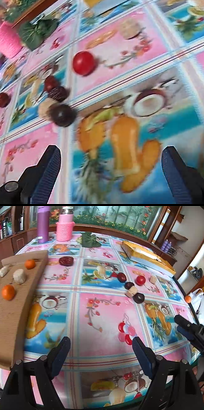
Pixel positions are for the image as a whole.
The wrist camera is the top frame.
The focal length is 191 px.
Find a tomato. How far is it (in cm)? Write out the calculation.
Location: (83, 62)
Opposite edges: (75, 54), (92, 72)
Size in pixels = √((92 - 75)² + (72 - 54)²) = 25 px
Actual size ≈ 3.2 cm
Depth = focal length · actual size / size in pixels = 191 · 3.2 / 25 = 24.4 cm
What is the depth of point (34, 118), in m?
0.26
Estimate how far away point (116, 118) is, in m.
0.18
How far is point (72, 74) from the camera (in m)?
0.27
